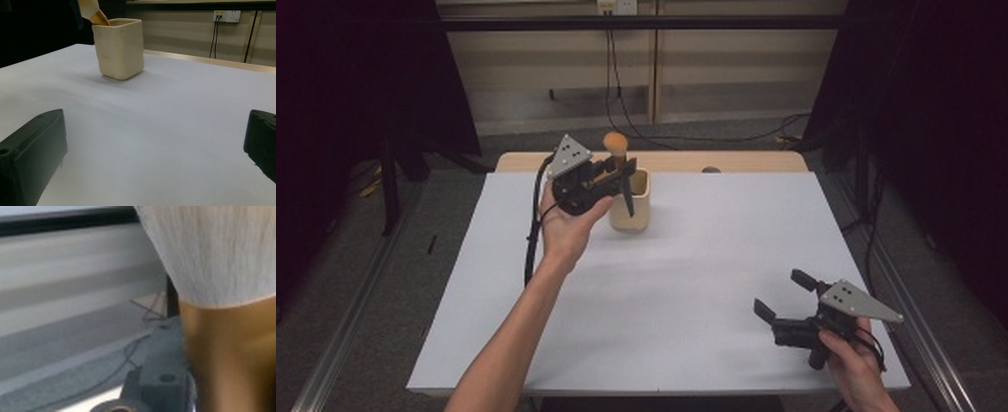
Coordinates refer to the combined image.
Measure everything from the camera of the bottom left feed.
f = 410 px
Pixel [85, 300] and the brush at pixel [231, 287]: distance, in inches? No need to be exact. Answer: 65 inches
Pixel [226, 208] and pixel [64, 222]: distance, in inches? No need to be exact. Answer: 42 inches
Pixel [248, 315] and pixel [18, 218]: distance, in inches? No need to be exact. Answer: 40 inches
